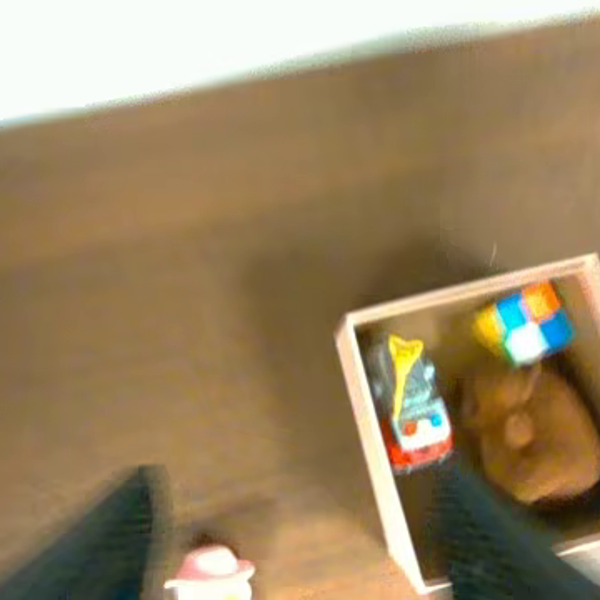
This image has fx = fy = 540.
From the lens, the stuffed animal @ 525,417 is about 40 centimeters away.
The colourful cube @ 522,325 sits 38 centimeters from the gripper's fingertips.
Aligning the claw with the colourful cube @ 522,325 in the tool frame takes 18 centimeters to the right and 14 centimeters down.
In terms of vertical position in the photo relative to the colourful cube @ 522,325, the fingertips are further down.
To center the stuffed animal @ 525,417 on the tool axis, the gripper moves 17 centimeters to the right and 18 centimeters down.
